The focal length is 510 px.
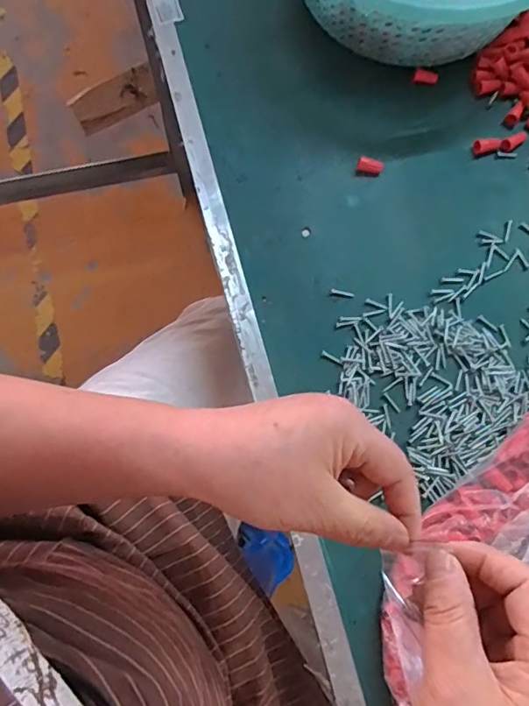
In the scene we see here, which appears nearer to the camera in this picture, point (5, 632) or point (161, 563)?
point (5, 632)

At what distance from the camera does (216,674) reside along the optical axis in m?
0.35

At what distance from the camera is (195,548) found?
0.40 metres

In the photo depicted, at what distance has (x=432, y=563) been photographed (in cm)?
24.4

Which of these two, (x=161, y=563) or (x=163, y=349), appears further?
(x=163, y=349)

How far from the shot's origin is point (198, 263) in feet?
3.96

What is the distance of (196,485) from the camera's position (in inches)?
9.25

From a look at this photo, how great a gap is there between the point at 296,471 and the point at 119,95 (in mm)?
1143

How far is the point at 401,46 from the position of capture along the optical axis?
0.45 meters

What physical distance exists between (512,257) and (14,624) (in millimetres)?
444

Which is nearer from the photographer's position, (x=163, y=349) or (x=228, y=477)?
(x=228, y=477)

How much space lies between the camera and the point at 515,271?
446 mm

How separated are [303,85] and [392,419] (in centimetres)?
32.1

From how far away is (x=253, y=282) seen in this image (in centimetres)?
44.6

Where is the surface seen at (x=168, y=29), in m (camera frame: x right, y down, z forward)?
(-0.093, -0.314, 0.498)

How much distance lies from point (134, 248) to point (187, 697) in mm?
1056

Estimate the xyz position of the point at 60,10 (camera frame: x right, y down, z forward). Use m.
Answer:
(-0.540, -0.907, 1.364)

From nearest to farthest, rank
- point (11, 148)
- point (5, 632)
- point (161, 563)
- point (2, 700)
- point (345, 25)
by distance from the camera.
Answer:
point (2, 700)
point (5, 632)
point (161, 563)
point (345, 25)
point (11, 148)

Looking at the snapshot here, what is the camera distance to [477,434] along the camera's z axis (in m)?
0.41

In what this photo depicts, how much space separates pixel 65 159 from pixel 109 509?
1.18 meters

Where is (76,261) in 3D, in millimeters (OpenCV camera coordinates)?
(-446, -217, 1221)

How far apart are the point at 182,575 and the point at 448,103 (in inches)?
18.69

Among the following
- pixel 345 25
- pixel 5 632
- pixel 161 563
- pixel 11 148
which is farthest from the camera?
pixel 11 148
